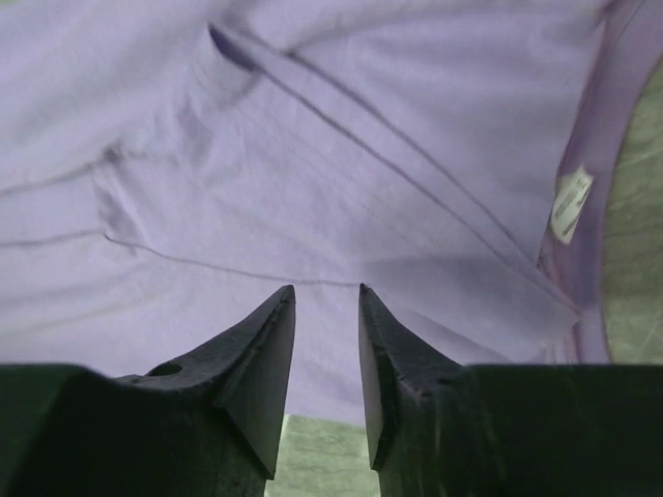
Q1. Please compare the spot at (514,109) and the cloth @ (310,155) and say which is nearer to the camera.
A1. the spot at (514,109)

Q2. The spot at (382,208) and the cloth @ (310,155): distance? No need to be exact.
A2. 4 centimetres

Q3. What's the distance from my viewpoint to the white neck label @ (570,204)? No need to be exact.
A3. 16 centimetres

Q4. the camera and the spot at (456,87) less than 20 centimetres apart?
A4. yes

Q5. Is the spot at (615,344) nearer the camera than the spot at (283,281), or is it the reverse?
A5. the spot at (615,344)

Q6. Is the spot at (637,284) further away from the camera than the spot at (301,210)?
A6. no

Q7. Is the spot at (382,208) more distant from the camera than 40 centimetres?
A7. no

